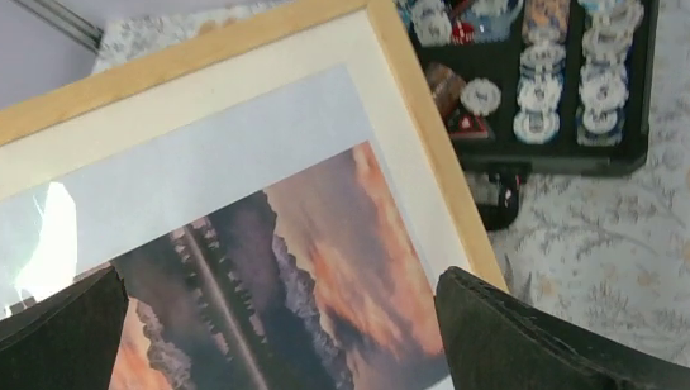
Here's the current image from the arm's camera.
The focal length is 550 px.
### What depth does the camera see the spot at (200,280) at?
357 millimetres

### Straight-line distance, the spot at (596,88) to the spot at (539,193)?
107 millimetres

### does the camera sit more than 300 millimetres from the spot at (539,193)
Reply YES or NO.
YES

### Guess how far the spot at (595,1) is from the lens.
529 millimetres

### What is the true 3D distance from the spot at (661,218) to the spot at (595,1)?
203 millimetres

